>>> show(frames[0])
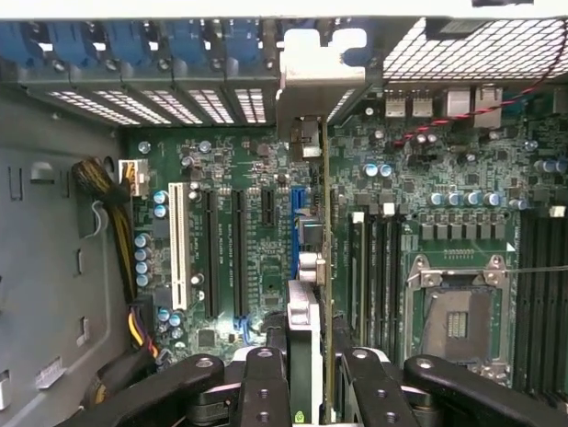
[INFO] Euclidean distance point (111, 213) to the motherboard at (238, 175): 85 millimetres
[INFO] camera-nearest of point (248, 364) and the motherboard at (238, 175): point (248, 364)
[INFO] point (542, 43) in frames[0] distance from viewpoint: 158 millimetres
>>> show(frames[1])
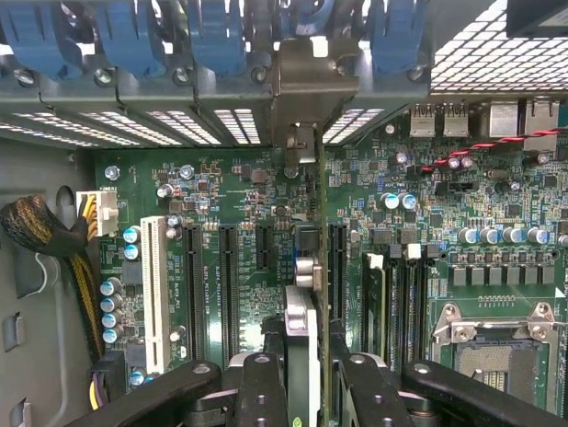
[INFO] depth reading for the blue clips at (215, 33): 81 millimetres
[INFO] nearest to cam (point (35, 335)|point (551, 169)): point (35, 335)
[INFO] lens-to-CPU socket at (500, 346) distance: 212 millimetres
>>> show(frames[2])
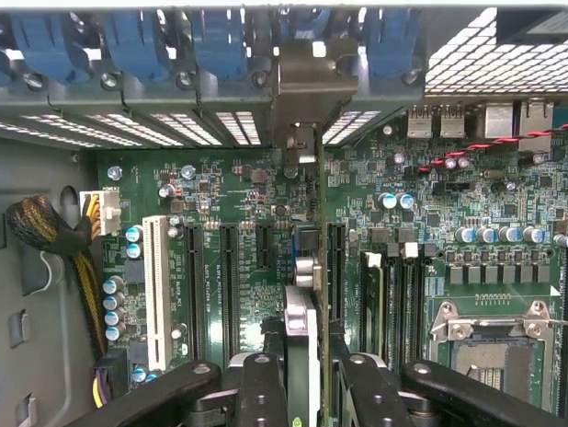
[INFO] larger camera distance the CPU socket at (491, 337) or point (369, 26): the CPU socket at (491, 337)
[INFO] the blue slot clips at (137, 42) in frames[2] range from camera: 84 millimetres
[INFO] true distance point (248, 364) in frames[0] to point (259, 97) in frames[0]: 122 millimetres
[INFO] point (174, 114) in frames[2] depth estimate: 115 millimetres
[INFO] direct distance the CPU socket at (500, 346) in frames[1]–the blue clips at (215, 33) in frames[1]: 228 millimetres
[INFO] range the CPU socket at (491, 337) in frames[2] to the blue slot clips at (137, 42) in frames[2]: 236 millimetres
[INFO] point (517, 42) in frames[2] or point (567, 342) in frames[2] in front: point (517, 42) in frames[2]
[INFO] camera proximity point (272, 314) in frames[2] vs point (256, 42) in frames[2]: point (256, 42) in frames[2]
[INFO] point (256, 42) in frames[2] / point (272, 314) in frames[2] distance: 157 millimetres
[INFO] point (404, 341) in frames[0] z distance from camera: 262 millimetres
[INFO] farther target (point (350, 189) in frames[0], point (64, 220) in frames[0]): point (350, 189) in frames[0]
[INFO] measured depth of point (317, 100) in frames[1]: 102 millimetres
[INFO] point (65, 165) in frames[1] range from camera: 186 millimetres
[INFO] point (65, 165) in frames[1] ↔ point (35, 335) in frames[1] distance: 84 millimetres
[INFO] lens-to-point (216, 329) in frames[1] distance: 209 millimetres
